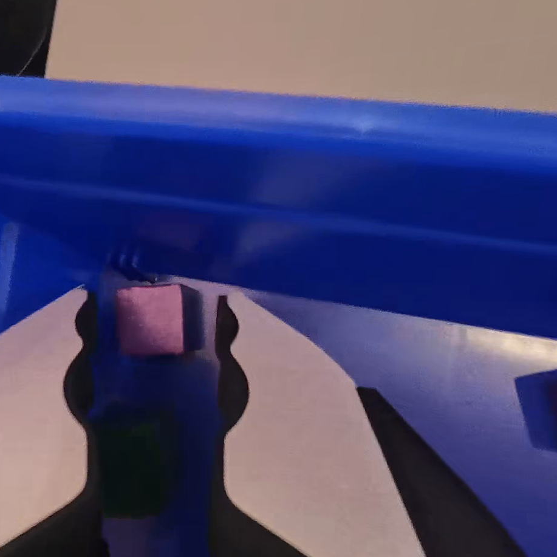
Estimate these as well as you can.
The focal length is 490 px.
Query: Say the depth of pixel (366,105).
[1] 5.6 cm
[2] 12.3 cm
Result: 1
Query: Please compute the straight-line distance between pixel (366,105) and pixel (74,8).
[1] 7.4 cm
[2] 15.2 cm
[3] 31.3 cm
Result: 2
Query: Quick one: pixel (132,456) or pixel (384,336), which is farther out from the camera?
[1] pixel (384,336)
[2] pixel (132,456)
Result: 1
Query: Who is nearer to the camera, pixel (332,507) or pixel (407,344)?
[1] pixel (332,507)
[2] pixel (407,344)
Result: 1
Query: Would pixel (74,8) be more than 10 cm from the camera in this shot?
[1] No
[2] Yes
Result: 2
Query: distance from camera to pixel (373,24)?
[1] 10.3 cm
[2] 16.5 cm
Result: 2
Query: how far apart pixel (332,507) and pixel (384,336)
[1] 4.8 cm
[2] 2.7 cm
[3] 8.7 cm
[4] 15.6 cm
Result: 3
